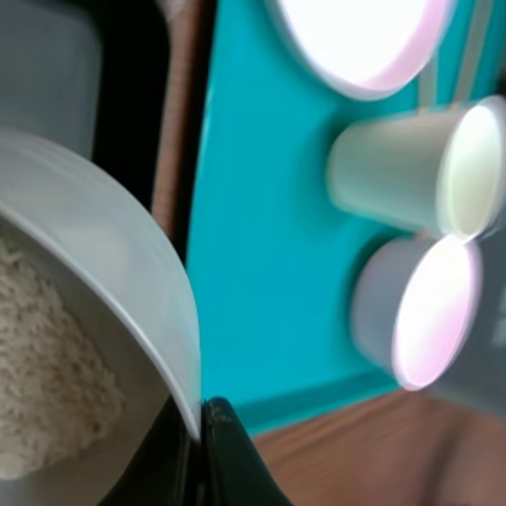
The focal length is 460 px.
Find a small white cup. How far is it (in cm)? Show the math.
Location: (419, 167)
Opposite edges: (413, 116), (436, 233)
Apparent size = sqrt((436 - 413)^2 + (233 - 116)^2) = 119 px
Real size ≈ 6.7 cm
Depth = focal length * real size / apparent size = 460 * 6.7 / 119 = 25.9 cm
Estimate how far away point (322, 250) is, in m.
0.320
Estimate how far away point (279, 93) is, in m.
0.266
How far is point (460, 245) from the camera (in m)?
0.343
